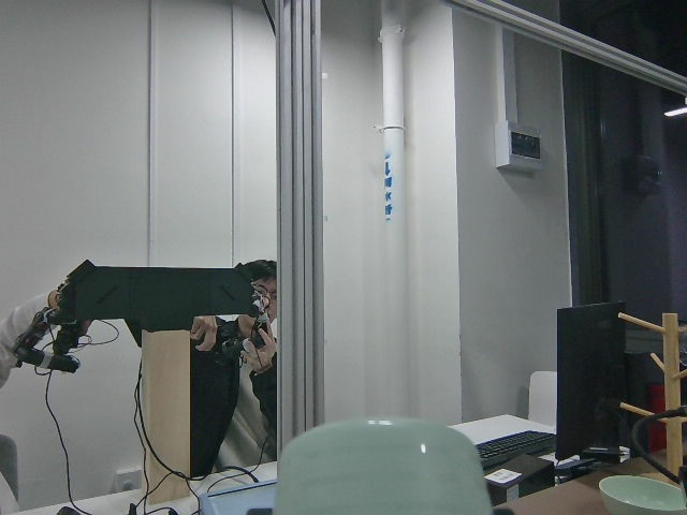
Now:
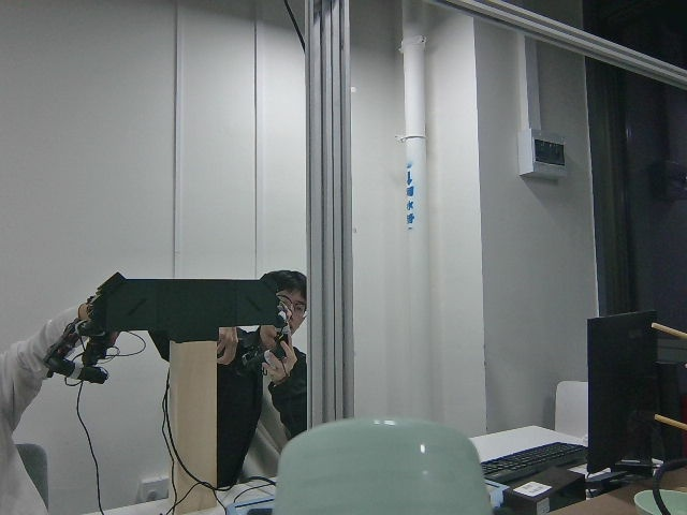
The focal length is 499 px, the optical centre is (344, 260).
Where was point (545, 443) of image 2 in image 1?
[518, 432]
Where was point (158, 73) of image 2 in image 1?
[132, 57]
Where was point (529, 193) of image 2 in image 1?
[505, 185]
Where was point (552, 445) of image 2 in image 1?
[524, 434]
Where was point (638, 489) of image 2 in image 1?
[603, 475]
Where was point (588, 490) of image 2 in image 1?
[557, 477]
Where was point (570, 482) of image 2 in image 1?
[540, 469]
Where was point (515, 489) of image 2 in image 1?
[486, 477]
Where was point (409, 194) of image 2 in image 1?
[387, 185]
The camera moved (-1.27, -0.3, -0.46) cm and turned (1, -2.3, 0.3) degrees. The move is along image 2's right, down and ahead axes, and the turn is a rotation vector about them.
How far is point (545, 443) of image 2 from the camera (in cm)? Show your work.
Match in image 1: (518, 432)
Lens distortion: small
Without the rotation = (518, 432) rotated by (-1, 2.3, -0.3) degrees = (543, 444)
Shift in x = 543 - 545 = -2 px, too small to triangulate
Depth by eye ≈ 160.5 cm
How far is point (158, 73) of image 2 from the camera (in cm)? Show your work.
Match in image 1: (132, 57)
Lens distortion: small
Without the rotation = (132, 57) rotated by (-1, 2.3, -0.3) degrees = (156, 71)
Shift in x = 156 - 158 = -2 px, too small to triangulate
Depth by eye ≈ 253.3 cm
